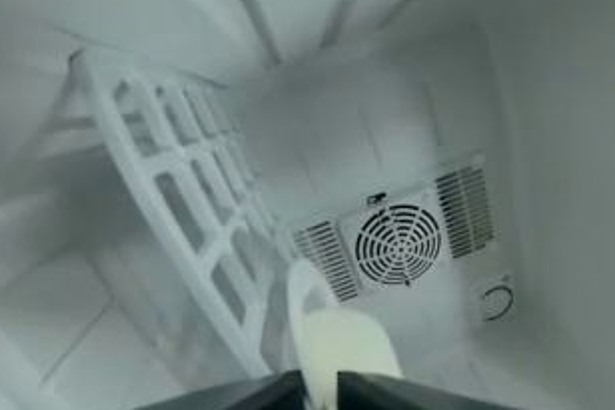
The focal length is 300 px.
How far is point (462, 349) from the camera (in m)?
0.32
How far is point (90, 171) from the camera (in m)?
0.22
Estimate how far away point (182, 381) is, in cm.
26.9
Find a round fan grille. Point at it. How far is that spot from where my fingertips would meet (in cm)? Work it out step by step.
Where the fingertips would meet: at (343, 364), depth ≈ 11.0 cm
Round fan grille: at (398, 243), depth ≈ 26.4 cm
Ahead = object depth - fingertip depth = 26.4 - 11.0 = 15.4 cm
Right of the fingertips ≈ 5.9 cm
Down from the fingertips ≈ -3.8 cm
Distance = sqrt(ahead^2 + right^2 + down^2) = sqrt(15.4^2 + 5.9^2 + (-3.8)^2) = 16.9 cm
